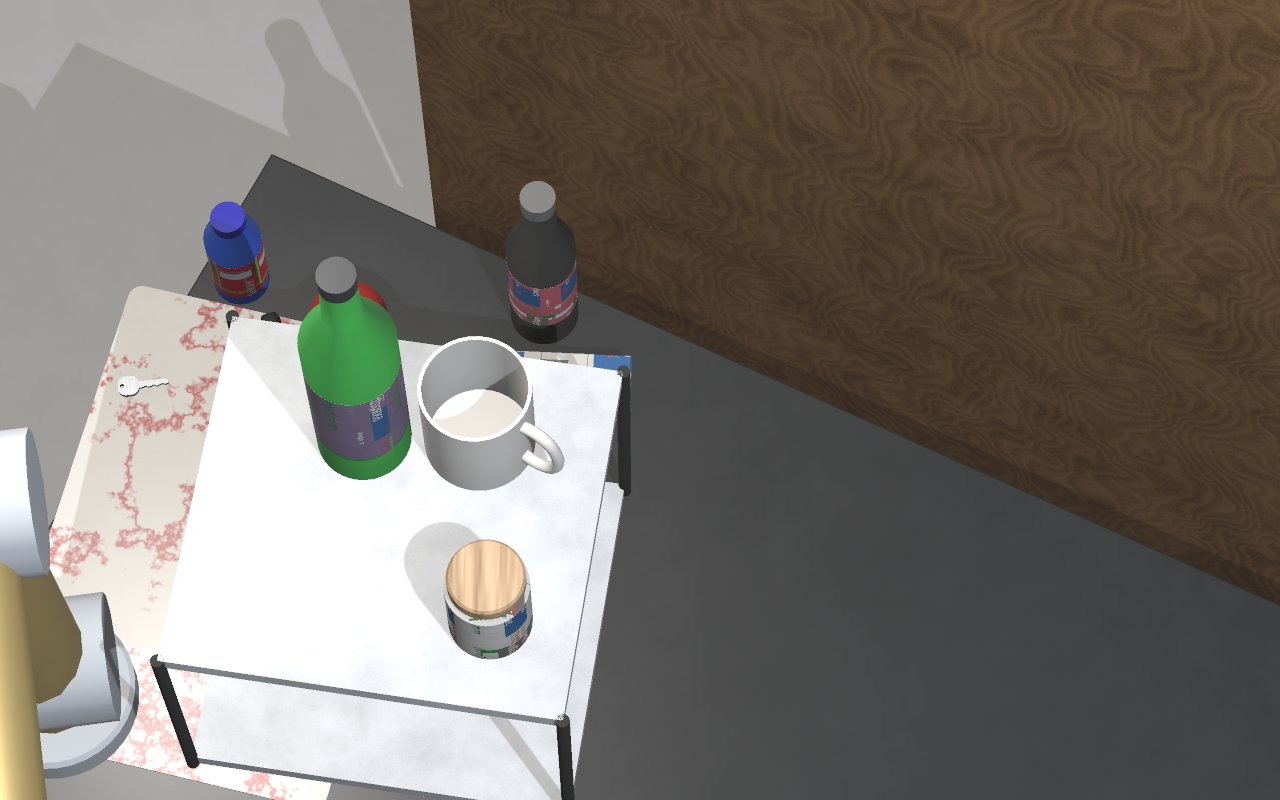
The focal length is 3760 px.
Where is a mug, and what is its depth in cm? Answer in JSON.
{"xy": [481, 415], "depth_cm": 301.7}
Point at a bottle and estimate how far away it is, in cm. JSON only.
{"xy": [353, 377], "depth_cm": 282.3}
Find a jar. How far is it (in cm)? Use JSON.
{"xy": [488, 599], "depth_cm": 285.0}
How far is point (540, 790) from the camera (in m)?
3.15
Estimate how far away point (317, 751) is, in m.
3.16
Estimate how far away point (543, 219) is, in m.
3.14
